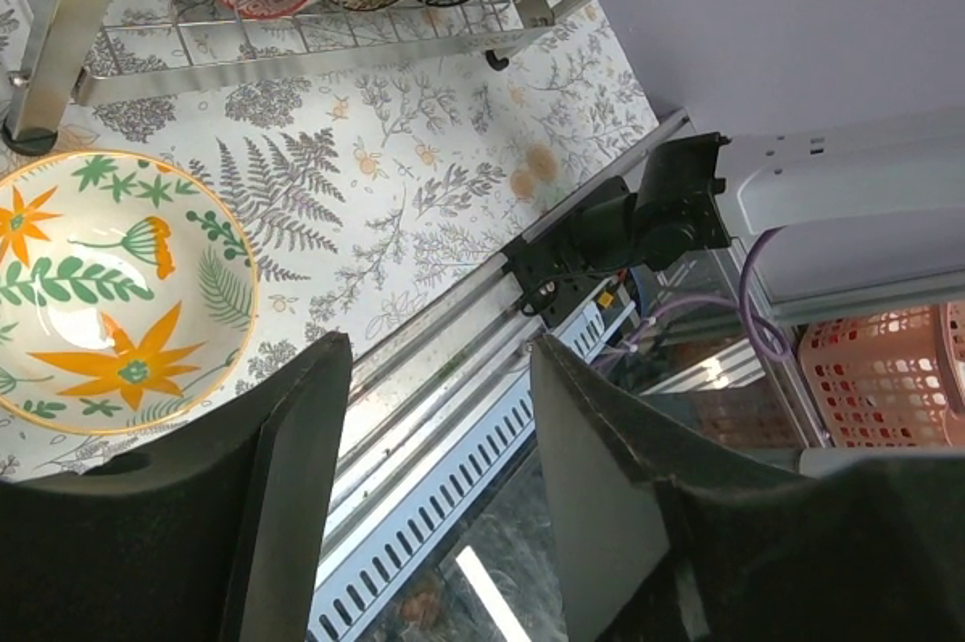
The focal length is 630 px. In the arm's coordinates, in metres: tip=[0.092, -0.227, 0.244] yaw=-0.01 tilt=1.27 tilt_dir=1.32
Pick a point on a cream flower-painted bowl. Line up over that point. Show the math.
Cream flower-painted bowl: pixel (100, 292)
Where the gripper would land: (158, 408)
Offset right in the image ~ -0.040 m
Offset up in the image ~ 0.052 m
Image right, in the arm's axes = (cos(yaw), sin(yaw)) = (cos(-0.01), sin(-0.01)) = (1.000, -0.010)
Image up, in the arm's axes = (-sin(yaw), cos(yaw)) = (0.010, 1.000)
Move = offset right * image right + offset up * image up = -0.040 * (1.000, -0.010) + 0.052 * (0.010, 1.000) = (-0.039, 0.052) m
Target = tip + move = (0.092, -0.227) + (-0.039, 0.052) = (0.053, -0.175) m
Length of the move = sqrt((-0.039)**2 + 0.052**2) = 0.065 m
Lined up before moving (within 0.02 m)? 0.065 >= 0.02, so no
